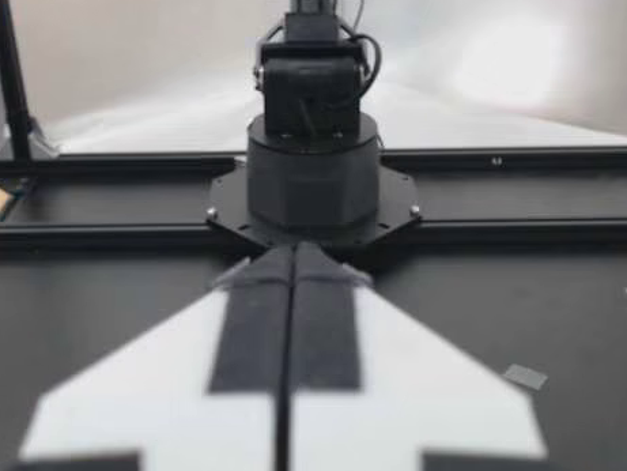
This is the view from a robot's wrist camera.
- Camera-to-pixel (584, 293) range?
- 763 millimeters.
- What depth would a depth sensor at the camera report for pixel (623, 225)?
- 834 millimeters.
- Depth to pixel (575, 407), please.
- 614 millimeters.
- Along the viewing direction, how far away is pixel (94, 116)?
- 1014 millimeters.
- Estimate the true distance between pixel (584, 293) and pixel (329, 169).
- 250 millimeters.
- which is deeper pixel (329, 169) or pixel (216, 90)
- Pixel (216, 90).
